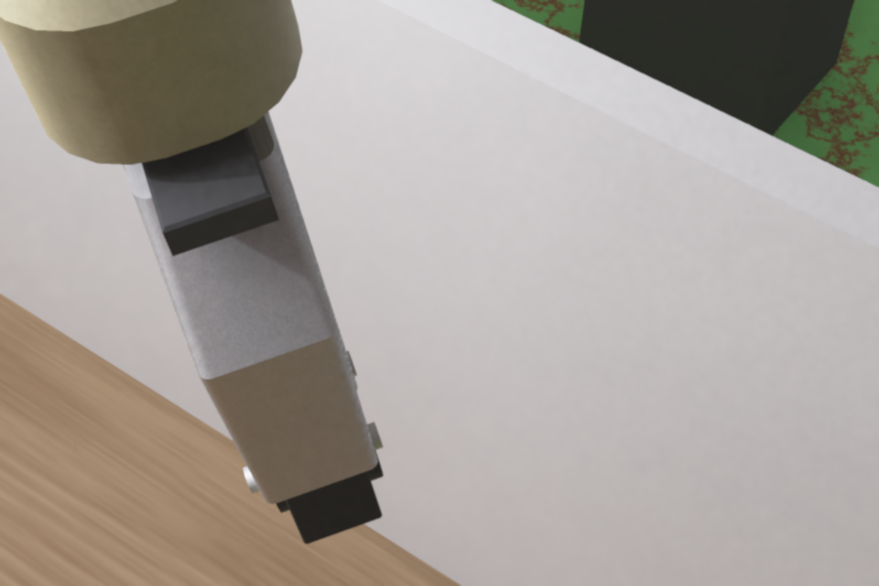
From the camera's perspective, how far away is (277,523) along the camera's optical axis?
0.69 meters

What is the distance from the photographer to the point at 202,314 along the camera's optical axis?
233 millimetres

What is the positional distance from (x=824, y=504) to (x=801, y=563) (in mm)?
31

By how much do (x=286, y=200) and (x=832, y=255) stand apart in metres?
0.25

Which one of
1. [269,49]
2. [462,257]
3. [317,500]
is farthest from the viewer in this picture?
[462,257]

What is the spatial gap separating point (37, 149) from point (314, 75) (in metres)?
0.17

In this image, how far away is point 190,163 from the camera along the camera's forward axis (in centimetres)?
22.4

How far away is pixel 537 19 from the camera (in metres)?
1.98

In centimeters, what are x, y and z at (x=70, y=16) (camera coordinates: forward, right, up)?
(19.9, -4.1, 3.1)

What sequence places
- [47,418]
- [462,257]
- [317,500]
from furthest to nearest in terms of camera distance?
[47,418], [462,257], [317,500]

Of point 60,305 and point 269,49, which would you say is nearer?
point 269,49

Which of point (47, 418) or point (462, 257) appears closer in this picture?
point (462, 257)

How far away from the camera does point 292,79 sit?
8.78 inches

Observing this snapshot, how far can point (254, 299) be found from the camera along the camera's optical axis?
0.766 feet

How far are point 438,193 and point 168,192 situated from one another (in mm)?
313

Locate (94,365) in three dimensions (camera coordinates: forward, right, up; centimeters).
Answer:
(73.4, -14.3, -3.0)

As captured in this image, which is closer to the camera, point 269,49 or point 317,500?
point 269,49

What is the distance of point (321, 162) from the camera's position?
0.56 m

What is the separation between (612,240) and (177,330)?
241 millimetres

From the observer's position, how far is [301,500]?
0.32m

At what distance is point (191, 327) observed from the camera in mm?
233

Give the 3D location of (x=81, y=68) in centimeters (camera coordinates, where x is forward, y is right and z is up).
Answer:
(20.4, -4.2, 2.6)
